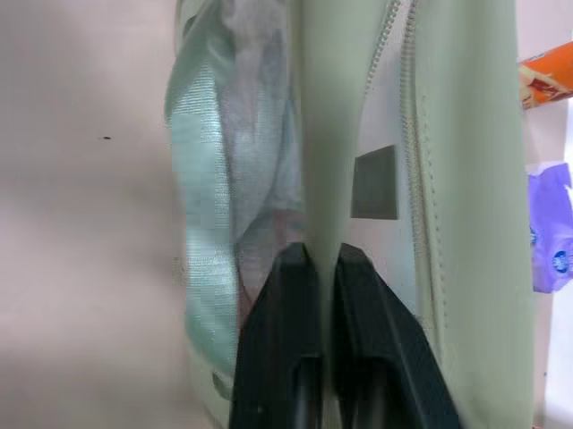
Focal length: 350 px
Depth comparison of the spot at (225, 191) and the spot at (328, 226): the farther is the spot at (225, 191).
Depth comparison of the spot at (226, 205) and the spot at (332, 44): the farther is the spot at (226, 205).
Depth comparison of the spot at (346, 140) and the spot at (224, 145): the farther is the spot at (224, 145).
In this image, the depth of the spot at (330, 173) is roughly 7.2 centimetres.
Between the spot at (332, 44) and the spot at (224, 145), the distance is 6.5 centimetres.
